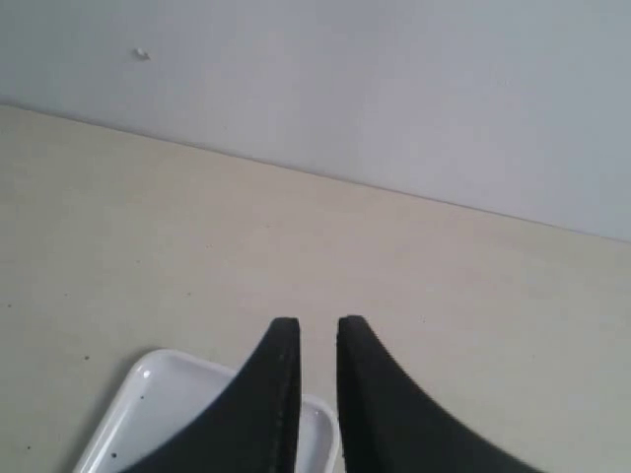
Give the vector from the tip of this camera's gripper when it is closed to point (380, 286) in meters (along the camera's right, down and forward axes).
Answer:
(0.069, 0.039, 0.394)

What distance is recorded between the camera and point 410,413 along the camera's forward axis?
7.5 centimetres

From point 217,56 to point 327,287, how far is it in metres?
0.268

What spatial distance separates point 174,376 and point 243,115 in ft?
0.967

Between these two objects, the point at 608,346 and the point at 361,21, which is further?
the point at 608,346

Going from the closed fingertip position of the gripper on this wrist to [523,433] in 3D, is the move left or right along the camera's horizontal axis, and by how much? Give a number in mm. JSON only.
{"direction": "right", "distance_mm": 182}

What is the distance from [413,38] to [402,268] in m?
0.235

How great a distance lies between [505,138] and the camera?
487 millimetres

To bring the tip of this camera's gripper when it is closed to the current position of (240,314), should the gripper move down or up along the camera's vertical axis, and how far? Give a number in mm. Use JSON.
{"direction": "down", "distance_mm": 64}

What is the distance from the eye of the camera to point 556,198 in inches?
21.05

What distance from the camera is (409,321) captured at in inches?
19.29

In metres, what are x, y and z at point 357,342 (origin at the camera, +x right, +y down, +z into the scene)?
(0.009, 0.026, 0.100)

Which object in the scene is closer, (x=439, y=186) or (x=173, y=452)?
(x=173, y=452)

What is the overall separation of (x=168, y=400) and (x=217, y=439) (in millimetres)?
404

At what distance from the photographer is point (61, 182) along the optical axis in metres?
0.583

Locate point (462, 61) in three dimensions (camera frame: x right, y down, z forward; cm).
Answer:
(13.2, -13.8, 43.3)

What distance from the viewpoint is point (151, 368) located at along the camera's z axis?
1.462 ft

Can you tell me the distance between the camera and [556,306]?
0.507 meters

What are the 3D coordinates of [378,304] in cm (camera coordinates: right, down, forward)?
(6.6, 8.9, 50.1)

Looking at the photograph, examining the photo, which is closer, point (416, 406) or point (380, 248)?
point (416, 406)

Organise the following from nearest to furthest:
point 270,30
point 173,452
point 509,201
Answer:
point 173,452 < point 270,30 < point 509,201

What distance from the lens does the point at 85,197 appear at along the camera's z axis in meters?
0.571

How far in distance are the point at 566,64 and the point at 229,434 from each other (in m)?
0.434

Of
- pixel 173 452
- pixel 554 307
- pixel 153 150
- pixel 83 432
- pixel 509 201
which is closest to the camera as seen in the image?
pixel 173 452

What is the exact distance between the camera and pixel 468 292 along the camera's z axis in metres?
0.514

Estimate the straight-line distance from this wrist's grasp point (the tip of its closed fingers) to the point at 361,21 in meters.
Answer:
0.374

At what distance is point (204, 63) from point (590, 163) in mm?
407
